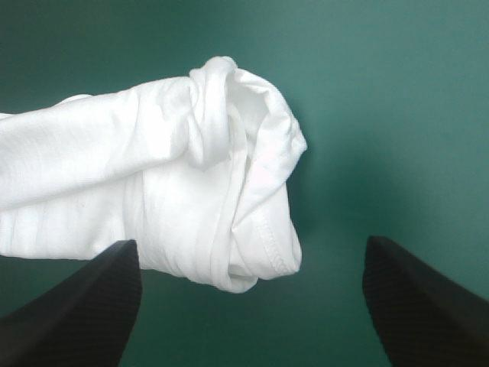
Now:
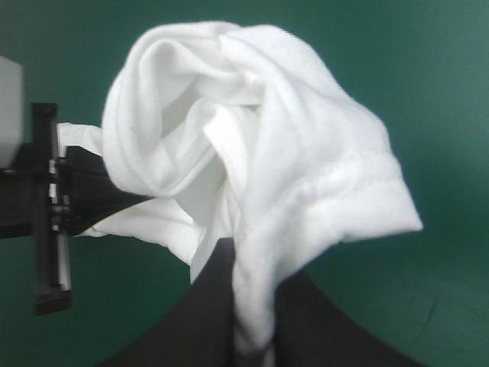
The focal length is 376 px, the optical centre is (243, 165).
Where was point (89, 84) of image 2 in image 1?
out of view
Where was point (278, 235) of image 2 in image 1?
moved
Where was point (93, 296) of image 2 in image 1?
out of view
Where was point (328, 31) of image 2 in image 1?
out of view
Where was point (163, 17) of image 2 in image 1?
out of view
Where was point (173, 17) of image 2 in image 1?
out of view
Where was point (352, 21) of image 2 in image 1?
out of view
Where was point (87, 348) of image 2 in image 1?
out of view
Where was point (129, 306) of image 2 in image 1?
out of view
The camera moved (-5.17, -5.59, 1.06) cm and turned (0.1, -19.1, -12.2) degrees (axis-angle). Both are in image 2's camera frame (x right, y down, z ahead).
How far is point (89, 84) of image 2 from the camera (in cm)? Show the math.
In image 1: out of view, so can't triangulate
Estimated depth ≈ 46.1 cm
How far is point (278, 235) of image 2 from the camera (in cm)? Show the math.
In image 1: it moved, so can't triangulate
Estimated depth ≈ 9.4 cm
